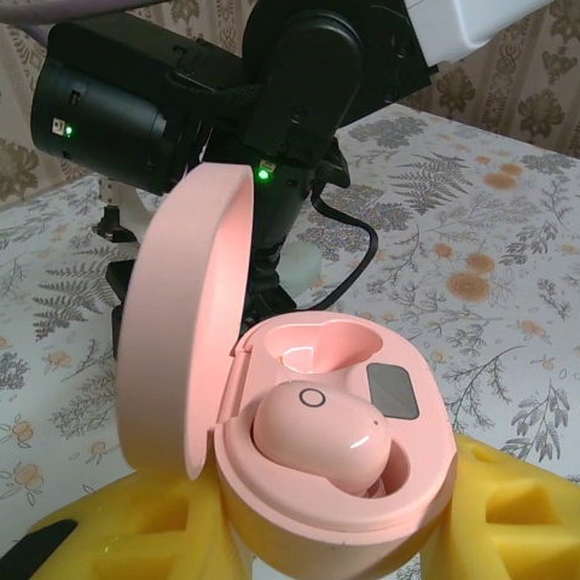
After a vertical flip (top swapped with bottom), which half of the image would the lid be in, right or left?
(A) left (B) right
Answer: (A) left
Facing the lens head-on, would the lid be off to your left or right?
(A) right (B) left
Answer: (A) right
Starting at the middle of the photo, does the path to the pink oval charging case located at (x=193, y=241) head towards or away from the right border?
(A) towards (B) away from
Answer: (B) away from
